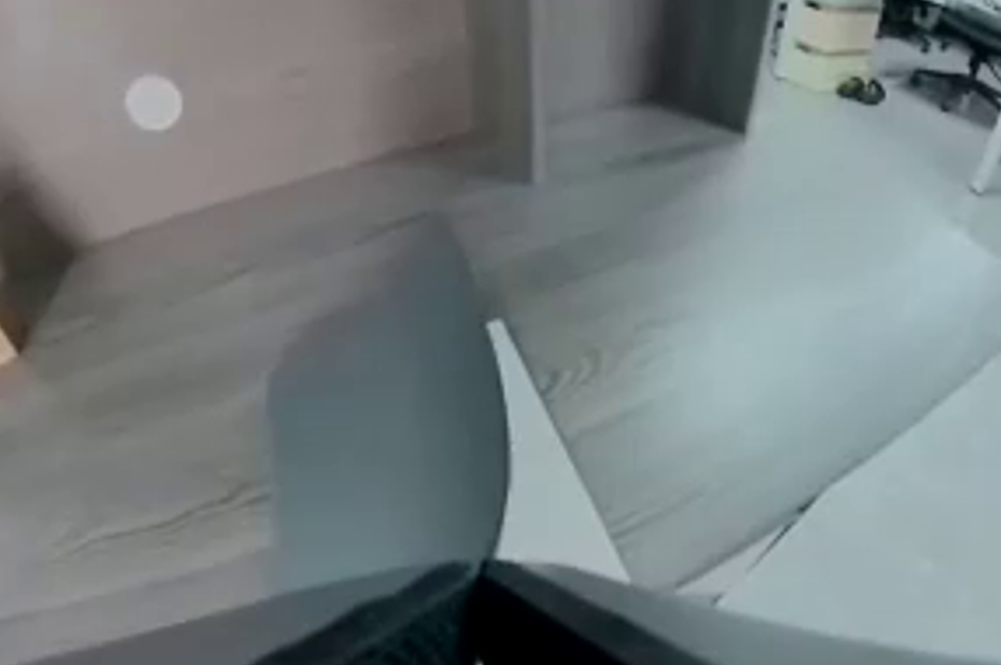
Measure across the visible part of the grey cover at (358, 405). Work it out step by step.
Physical size ≈ 14.0 cm
Opposite edges: (266, 416), (503, 389)
Size in the image = √((503 - 266)² + (416 - 389)²) = 239 px
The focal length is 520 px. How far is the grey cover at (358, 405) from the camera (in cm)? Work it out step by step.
Distance from the camera = focal length · physical size / size in the image = 520 · 14.0 / 239 = 30.5 cm
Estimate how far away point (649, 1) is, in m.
0.51
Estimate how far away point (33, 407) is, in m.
0.31
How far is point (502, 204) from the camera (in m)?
0.44
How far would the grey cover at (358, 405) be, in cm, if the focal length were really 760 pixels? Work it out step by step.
Distance from the camera = focal length · physical size / size in the image = 760 · 14.0 / 239 = 44.5 cm
